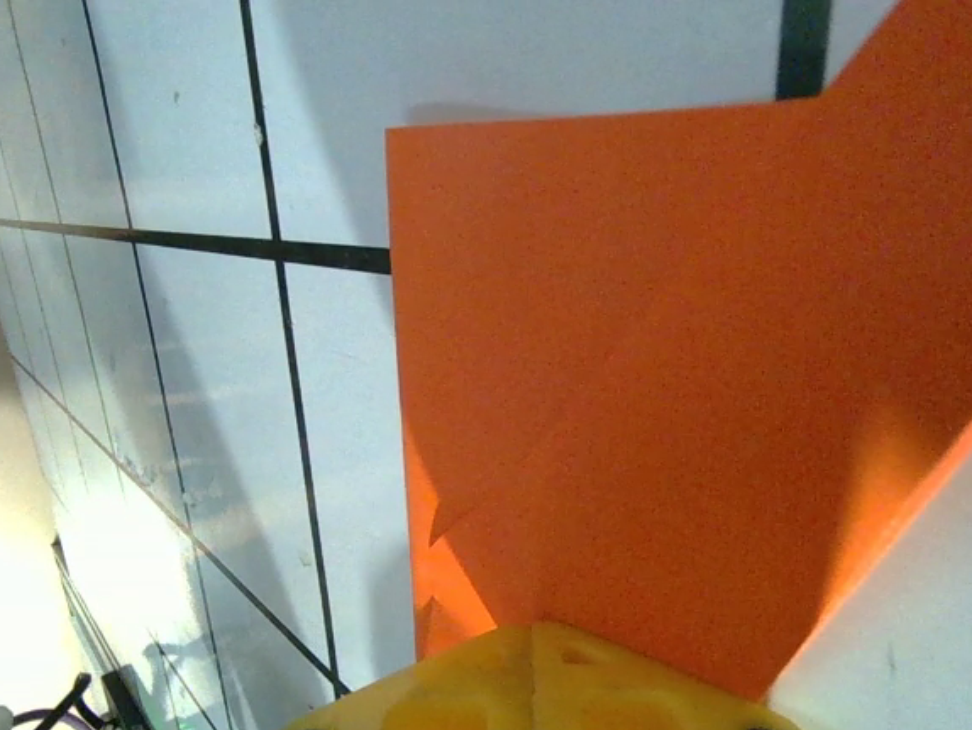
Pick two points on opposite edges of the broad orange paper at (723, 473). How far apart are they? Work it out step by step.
Real size ≈ 5.7 cm
Endpoints: (723, 107), (723, 686)
Apparent size = 686 - 107 = 579 px
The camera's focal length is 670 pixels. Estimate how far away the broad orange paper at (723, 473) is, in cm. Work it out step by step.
Distance = focal length × real size / apparent size = 670 × 5.7 / 579 = 6.6 cm
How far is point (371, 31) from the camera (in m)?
0.090
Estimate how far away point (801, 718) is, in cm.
6.6
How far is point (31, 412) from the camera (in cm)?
50.5
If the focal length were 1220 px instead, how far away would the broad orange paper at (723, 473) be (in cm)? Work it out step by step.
Distance = focal length × real size / apparent size = 1220 × 5.7 / 579 = 12.0 cm
